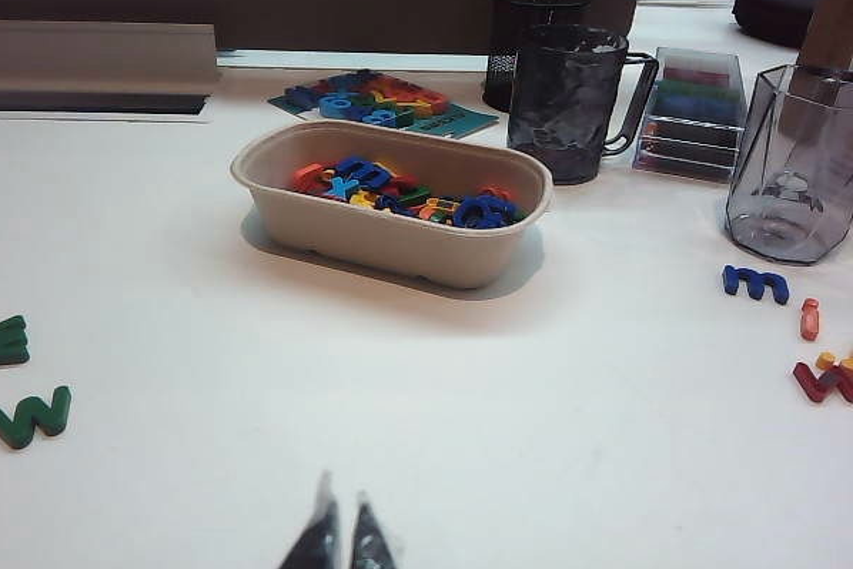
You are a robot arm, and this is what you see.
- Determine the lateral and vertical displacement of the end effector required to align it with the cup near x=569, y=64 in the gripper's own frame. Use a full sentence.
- The in-plane displacement from the gripper axis to the cup near x=569, y=64 amounts to 11.2 cm right and 3.4 cm down.
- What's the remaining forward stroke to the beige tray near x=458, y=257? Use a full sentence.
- Ignoring sideways offset, the beige tray is ahead of the fingertips along the approach axis by 23.5 cm.
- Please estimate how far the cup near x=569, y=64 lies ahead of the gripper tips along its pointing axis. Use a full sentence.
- The forward offset of the cup near x=569, y=64 from the gripper's fingertips along the gripper's axis is 38.3 cm.
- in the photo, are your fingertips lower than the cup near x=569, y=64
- Yes.
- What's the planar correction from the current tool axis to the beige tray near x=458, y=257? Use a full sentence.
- The sideways and vertical offset from the gripper's axis to the beige tray near x=458, y=257 is 3.3 cm right and 9.7 cm down.
